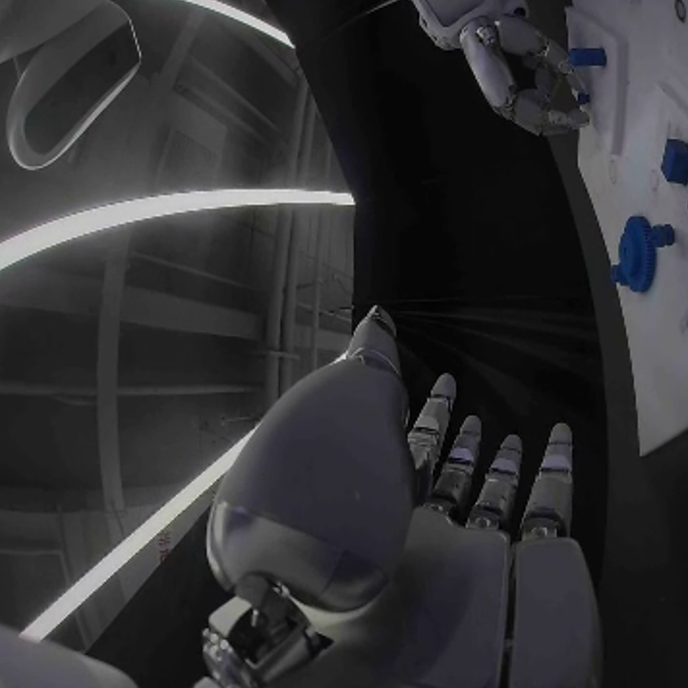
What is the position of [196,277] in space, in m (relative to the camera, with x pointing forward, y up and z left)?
(2.043, 0.456, 1.277)

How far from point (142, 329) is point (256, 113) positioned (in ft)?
6.547

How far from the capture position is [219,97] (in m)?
1.968

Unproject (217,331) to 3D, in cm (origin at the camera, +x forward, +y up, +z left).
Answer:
(219.5, 9.1, 113.0)

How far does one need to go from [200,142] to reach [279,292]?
1372 millimetres

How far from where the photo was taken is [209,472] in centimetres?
132.4

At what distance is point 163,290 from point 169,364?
47.4 centimetres

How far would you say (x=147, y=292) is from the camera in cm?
170.7

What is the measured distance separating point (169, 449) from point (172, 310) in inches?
36.55

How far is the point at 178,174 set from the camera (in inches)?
72.40

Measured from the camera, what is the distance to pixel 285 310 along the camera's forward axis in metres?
2.375

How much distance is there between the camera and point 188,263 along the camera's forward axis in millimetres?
1979

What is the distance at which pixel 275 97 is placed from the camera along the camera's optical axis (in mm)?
2421

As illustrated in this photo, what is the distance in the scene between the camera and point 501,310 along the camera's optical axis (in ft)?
3.028

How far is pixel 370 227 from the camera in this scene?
61.67 inches

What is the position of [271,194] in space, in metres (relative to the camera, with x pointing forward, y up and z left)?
(1.709, 0.843, 0.525)

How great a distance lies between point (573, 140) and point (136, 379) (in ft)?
8.194

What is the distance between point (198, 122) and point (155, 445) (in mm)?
2263
